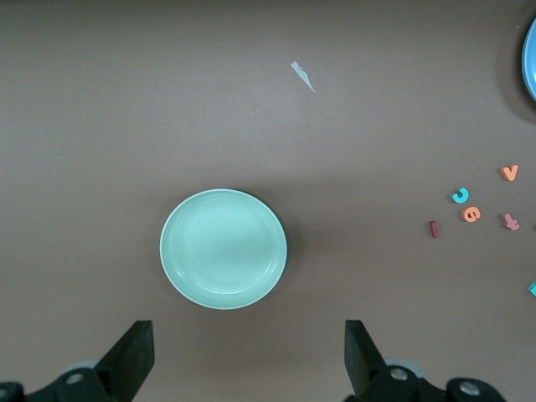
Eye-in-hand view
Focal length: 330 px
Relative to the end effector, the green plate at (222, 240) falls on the left.
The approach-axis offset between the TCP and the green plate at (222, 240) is 0.357 metres.
